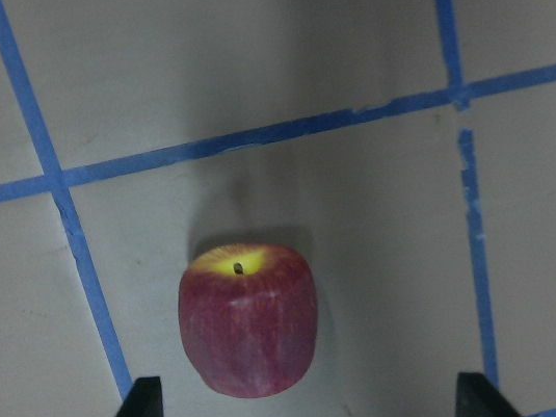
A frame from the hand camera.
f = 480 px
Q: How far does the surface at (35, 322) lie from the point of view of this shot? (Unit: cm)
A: Approx. 24.8 centimeters
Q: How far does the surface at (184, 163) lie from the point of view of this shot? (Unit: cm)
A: Approx. 23.5 centimeters
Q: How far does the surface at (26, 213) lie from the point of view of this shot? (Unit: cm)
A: Approx. 23.4 centimeters
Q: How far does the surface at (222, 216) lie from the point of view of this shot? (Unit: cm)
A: Approx. 24.3 centimeters
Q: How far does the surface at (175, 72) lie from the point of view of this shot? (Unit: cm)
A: Approx. 22.5 centimeters
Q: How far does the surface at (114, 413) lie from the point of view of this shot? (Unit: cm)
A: Approx. 26.4 centimeters
